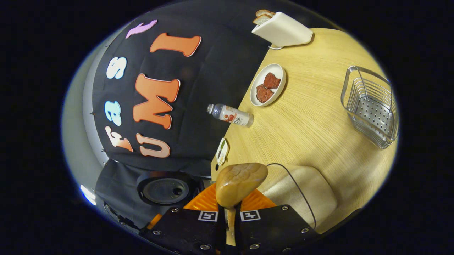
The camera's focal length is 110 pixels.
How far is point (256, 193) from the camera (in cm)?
10.1
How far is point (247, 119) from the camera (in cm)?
45.0
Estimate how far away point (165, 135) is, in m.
0.76
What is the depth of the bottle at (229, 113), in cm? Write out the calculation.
True size ≈ 19.1 cm
Edge pixels: (207, 107), (252, 121)
Apparent size = sqrt((252 - 207)^2 + (121 - 107)^2) = 47 px
Distance from the camera = focal length * true size / apparent size = 110 * 19.1 / 47 = 44.7 cm
